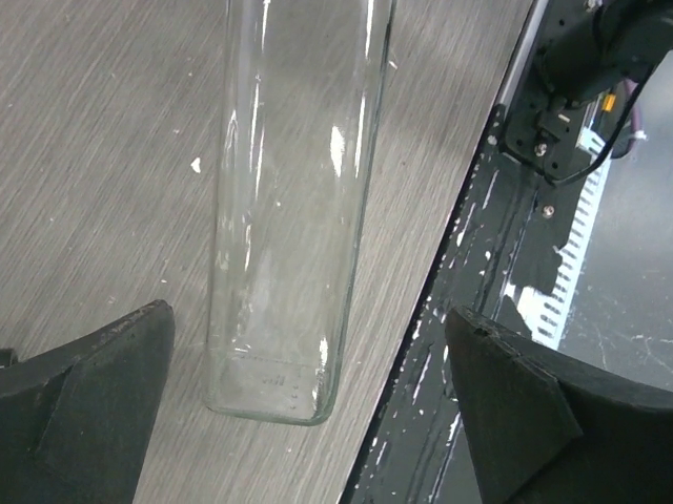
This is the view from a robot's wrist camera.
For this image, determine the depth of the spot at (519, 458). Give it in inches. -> 3.8 in
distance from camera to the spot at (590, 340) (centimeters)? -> 39.8 cm
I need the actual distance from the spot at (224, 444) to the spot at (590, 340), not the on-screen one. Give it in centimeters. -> 31.4 cm
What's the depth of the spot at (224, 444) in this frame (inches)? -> 11.4 in
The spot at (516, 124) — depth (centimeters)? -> 40.2 cm
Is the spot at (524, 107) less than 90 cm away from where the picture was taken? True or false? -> True
